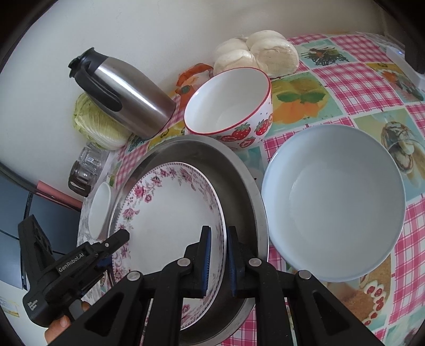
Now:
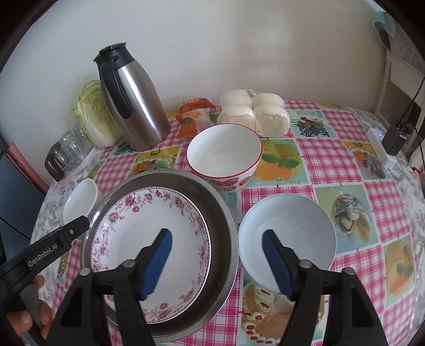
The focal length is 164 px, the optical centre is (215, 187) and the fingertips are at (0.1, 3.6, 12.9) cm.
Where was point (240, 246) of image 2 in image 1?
[267, 215]
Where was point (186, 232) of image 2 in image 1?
[201, 210]
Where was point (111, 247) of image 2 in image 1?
[133, 246]
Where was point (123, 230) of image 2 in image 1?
[142, 225]
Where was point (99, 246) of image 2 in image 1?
[120, 249]
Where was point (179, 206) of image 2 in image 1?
[187, 179]
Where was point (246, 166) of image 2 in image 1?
[254, 107]
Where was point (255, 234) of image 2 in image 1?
[289, 195]
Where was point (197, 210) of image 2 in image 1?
[202, 177]
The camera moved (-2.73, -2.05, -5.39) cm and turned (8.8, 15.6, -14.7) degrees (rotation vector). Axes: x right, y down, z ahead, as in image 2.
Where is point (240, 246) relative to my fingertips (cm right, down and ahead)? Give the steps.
Same point in image 1: (267, 215)
Lens distortion: small
With the camera's turn undone = (267, 215) rotated by (-8.8, -15.6, 14.7) degrees = (210, 247)
Disparity in x = 210 - 240 = -30 px
Pixels from centre = 210 - 215 = -5 px
Depth = (focal length * move right - pixels from centre * move ahead) / disparity = (164 * (-2.73) - (-5) * (-5.39)) / (-30) = (-447.72 - 26.95) / (-30) = -474.67 / (-30) = 15.8 cm
Right of the camera: about 2.5 cm
Down from the camera: about 6.1 cm
From the fingertips = (right, down, depth) - fingertips = (2.5, 6.1, 15.8) - (0.1, 3.6, 12.9) = (2.4, 2.5, 2.9) cm
Between the fingers? no
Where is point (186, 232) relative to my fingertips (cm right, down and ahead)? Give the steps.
Same point in image 1: (201, 210)
Lens distortion: small
With the camera's turn undone = (201, 210) rotated by (-8.8, -15.6, 14.7) degrees = (143, 228)
Disparity in x = 143 - 186 = -43 px
Pixels from centre = 143 - 215 = -72 px
Depth = (focal length * move right - pixels from centre * move ahead) / disparity = (164 * (-2.73) - (-72) * (-5.39)) / (-43) = (-447.72 - 388.08) / (-43) = -835.8 / (-43) = 19.4 cm
Right of the camera: about -3.6 cm
Down from the camera: about 5.6 cm
From the fingertips = (right, down, depth) - fingertips = (-3.6, 5.6, 19.4) - (0.1, 3.6, 12.9) = (-3.7, 2.0, 6.5) cm
Between the fingers? no
